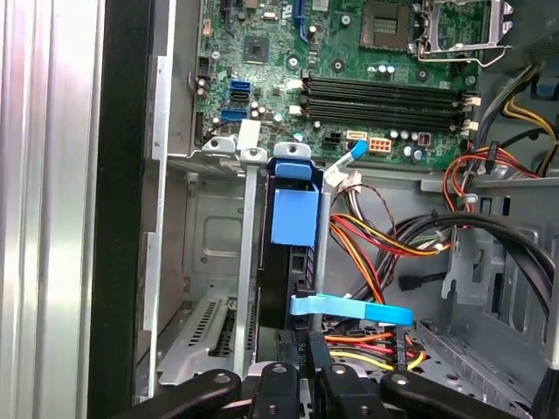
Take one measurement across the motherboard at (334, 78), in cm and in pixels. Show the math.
Real size ≈ 24.5 cm
Endpoints: (198, 68), (476, 89)
Size in the image = √((476 − 198)² + (89 − 68)²) = 279 px
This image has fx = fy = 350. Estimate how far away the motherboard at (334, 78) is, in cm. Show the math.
Depth = focal length × real size ÷ size in the image = 350 × 24.5 ÷ 279 = 30.7 cm
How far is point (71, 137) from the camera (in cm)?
31.4
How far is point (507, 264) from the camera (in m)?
0.314
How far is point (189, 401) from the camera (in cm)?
9.4
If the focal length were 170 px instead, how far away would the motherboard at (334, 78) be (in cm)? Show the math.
Depth = focal length × real size ÷ size in the image = 170 × 24.5 ÷ 279 = 14.9 cm
